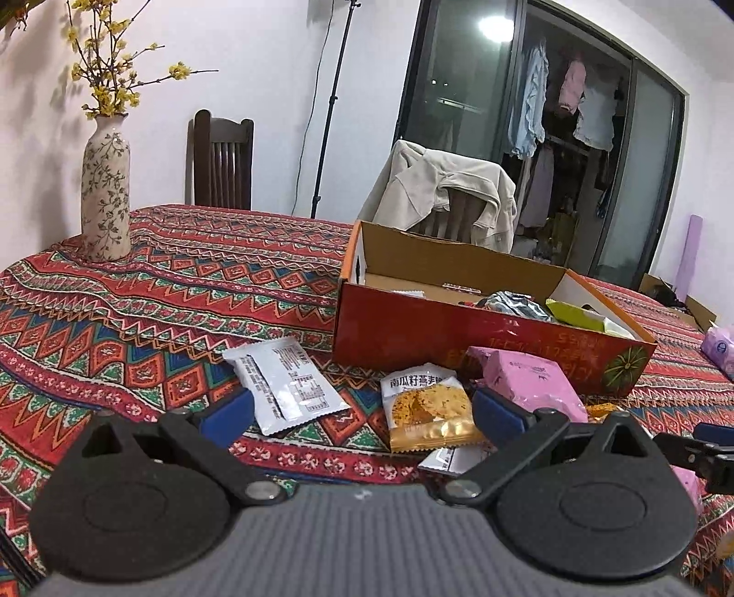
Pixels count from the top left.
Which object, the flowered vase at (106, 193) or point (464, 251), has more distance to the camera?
point (464, 251)
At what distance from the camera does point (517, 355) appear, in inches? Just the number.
8.8
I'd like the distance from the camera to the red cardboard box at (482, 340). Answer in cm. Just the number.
25.4
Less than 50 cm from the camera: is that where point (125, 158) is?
Yes.
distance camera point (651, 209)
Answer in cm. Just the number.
198.6
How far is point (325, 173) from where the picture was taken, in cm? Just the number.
177.2
